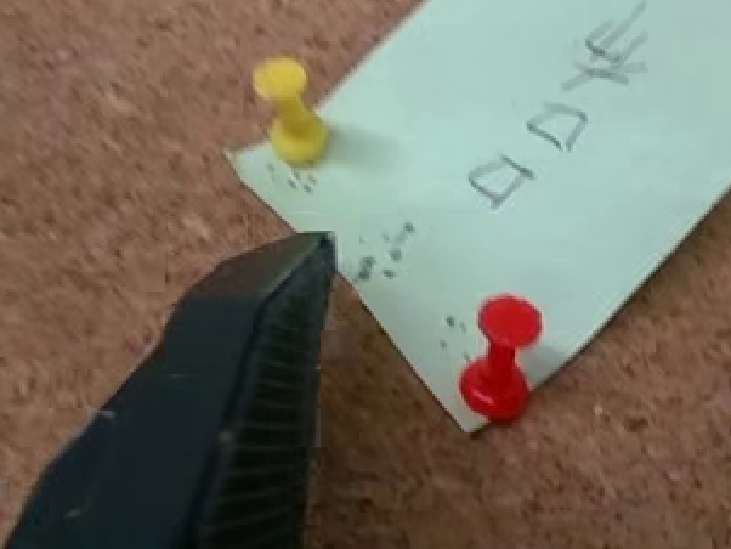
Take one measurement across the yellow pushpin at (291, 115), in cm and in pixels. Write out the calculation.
Physical span ≈ 1.5 cm
Opposite edges: (272, 59), (308, 165)
Apparent span = √((308 − 272)² + (165 − 59)²) = 112 px
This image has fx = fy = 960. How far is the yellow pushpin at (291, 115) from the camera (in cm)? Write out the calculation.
Distance from the camera = focal length × physical span ÷ apparent span = 960 × 1.5 ÷ 112 = 12.9 cm
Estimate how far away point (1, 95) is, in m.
0.13
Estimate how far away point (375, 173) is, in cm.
12.5
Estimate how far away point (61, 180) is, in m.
0.12
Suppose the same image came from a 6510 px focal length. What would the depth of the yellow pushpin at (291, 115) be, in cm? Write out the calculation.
Distance from the camera = focal length × physical span ÷ apparent span = 6510 × 1.5 ÷ 112 = 87.2 cm
